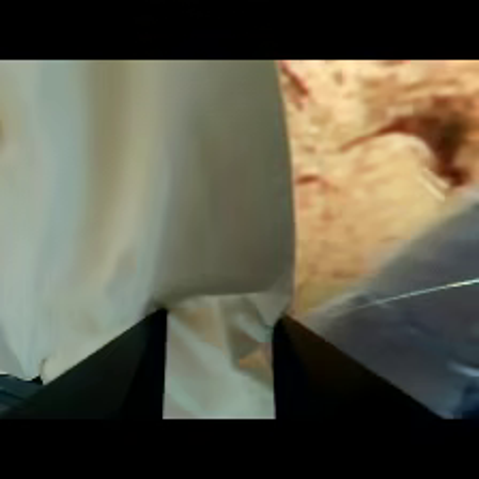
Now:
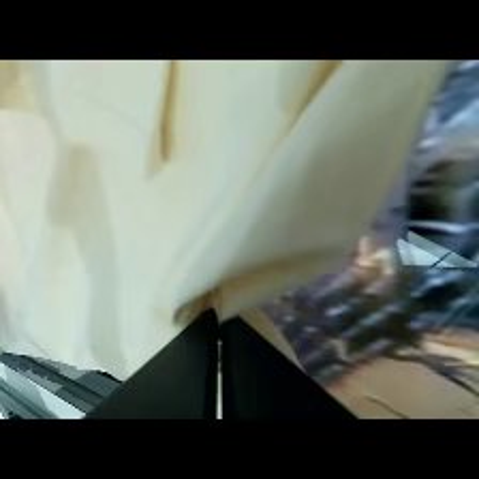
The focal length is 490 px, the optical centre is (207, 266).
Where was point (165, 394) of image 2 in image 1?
on the gripper
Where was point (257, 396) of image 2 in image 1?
on the gripper
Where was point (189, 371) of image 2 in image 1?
on the gripper
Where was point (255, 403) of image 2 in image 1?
on the gripper
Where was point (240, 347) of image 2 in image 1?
on the gripper
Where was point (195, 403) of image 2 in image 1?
on the gripper
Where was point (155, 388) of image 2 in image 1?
on the gripper
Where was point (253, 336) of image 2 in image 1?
on the gripper
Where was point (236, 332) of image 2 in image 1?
on the gripper
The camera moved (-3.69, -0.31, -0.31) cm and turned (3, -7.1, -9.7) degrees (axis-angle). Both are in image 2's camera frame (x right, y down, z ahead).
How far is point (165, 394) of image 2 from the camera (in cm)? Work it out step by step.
In image 1: it moves with the camera, so can't triangulate
Estimated depth: about 10.6 cm
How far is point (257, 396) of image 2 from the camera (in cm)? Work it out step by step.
In image 1: it moves with the camera, so can't triangulate
Estimated depth: about 10.7 cm
